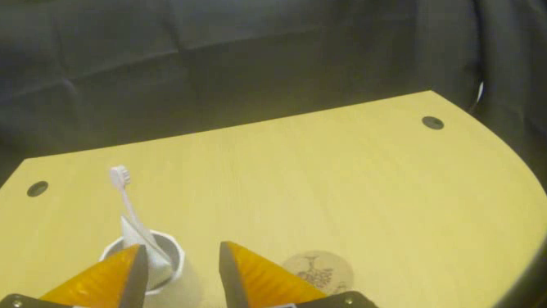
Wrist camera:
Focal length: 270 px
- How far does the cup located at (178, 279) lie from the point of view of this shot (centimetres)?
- Roughly 17.1 cm.
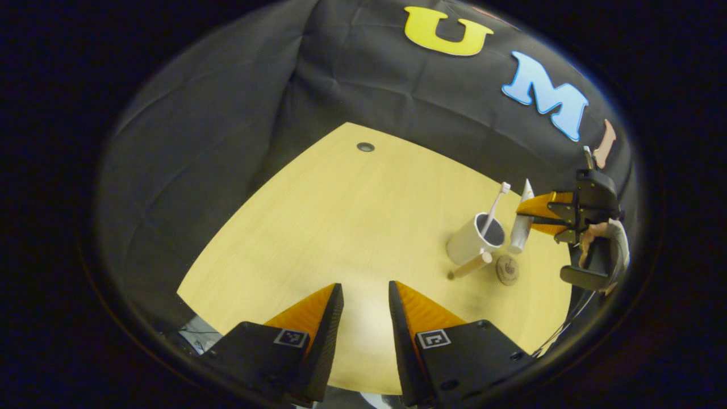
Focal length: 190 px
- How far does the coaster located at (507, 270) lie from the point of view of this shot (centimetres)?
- Roughly 33.4 cm.
